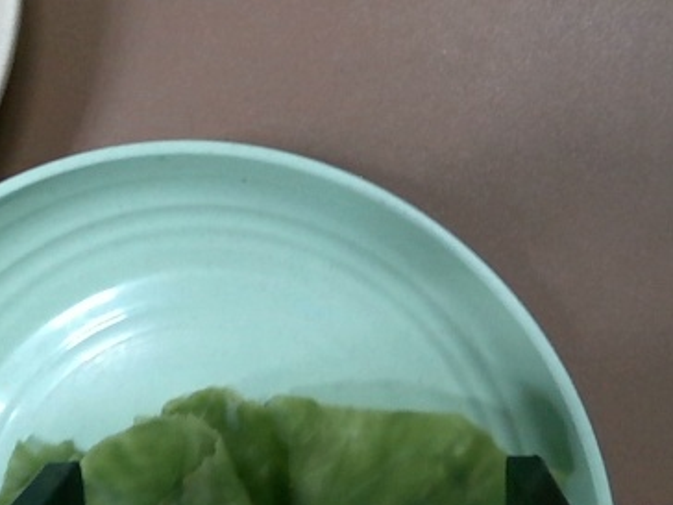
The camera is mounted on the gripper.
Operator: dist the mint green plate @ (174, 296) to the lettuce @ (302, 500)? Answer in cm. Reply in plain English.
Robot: The distance from the mint green plate @ (174, 296) to the lettuce @ (302, 500) is 5.9 cm.
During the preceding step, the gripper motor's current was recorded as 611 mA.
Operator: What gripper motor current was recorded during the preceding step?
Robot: The recorded gripper motor current was 611 mA.
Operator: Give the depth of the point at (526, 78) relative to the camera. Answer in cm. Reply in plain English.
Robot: From the lens, the point at (526, 78) is about 18.8 cm away.
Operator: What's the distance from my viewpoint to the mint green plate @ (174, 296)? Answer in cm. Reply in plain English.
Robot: The photo places the mint green plate @ (174, 296) at a depth of 18.4 cm.
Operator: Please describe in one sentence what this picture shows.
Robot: The picture shows green leafy lettuce on a mint green plate resting on a brown surface, with two dark gripper tips at the bottom edge and part of a pale rim in the upper left corner.
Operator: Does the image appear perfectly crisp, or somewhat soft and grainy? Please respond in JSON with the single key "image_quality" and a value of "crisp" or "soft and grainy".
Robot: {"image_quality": "soft and grainy"}
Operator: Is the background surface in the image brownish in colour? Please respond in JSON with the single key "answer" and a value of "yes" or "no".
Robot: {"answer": "yes"}
